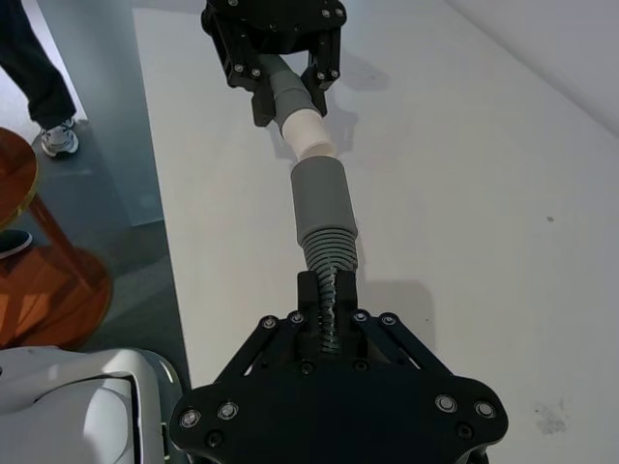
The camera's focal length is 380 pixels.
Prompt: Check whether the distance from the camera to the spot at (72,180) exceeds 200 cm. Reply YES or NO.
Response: NO

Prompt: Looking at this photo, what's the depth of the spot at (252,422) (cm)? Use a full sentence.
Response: The spot at (252,422) lies at roughly 10.0 cm from the camera.

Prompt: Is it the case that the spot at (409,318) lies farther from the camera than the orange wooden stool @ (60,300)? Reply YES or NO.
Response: NO

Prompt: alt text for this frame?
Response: Two black grippers hold a grey corrugated hose and a connecting piece over a white table.

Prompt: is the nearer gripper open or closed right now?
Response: It's closed around the ribbed hose.

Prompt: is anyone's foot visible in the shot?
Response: Yes, at the left side

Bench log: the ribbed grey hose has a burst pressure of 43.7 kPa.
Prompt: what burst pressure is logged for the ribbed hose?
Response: 43.7 kPa

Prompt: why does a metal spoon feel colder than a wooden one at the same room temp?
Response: Metal conducts heat away from your hand faster than wood does.

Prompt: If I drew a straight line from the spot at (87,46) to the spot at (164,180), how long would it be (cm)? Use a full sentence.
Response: The estimated distance from the spot at (164,180) to the spot at (87,46) is 58.9 cm.

